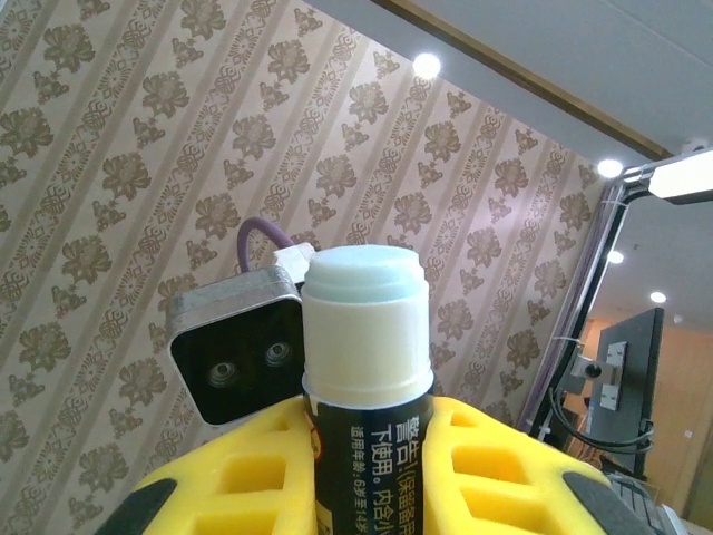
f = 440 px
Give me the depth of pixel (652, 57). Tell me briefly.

Estimated at 202.6 centimeters.

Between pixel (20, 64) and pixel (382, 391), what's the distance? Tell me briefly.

Somewhere around 78.1 centimeters.

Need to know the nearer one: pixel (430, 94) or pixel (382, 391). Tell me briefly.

Pixel (382, 391), by the look of it.

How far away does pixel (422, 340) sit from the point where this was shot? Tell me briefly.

Estimated at 7.7 centimeters.

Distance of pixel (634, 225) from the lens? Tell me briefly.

Estimated at 288.1 centimeters.

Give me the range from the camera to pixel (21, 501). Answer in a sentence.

I'd say 60.4 centimeters.

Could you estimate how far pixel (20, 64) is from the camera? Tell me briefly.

Around 60.5 centimeters.

